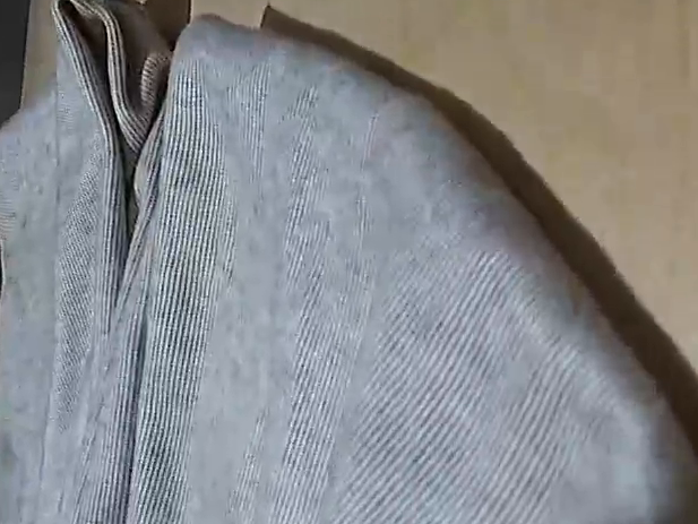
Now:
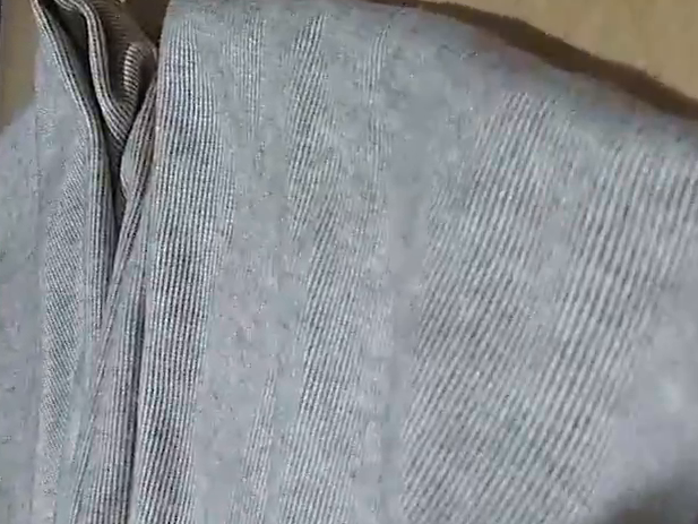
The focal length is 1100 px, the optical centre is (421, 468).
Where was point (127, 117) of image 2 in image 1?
[142, 128]
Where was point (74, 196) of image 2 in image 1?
[90, 190]
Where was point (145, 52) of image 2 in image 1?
[162, 65]
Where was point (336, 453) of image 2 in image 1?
[316, 516]
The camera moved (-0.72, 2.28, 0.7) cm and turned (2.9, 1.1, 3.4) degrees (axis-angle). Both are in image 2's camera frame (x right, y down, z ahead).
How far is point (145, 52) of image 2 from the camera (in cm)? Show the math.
In image 1: (162, 65)
Lens distortion: too large to triangulate
Depth by eye ≈ 29.9 cm
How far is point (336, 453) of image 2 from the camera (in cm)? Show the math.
In image 1: (316, 516)
Lens distortion: small
Corrected for the turn = (316, 516) rotated by (-2.9, -1.1, -3.4) degrees = (299, 579)
Parallax in y = 579 − 453 = 126 px
Pixels from centre = 579 − 468 = 111 px
Depth = (focal length × move down − pixels from centre × move ahead) / parallax = (1100 × 2.28 − 111 × 0.7) / 126 = (2508 − 77.7) / 126 = 2430.3 / 126 = 19.3 cm
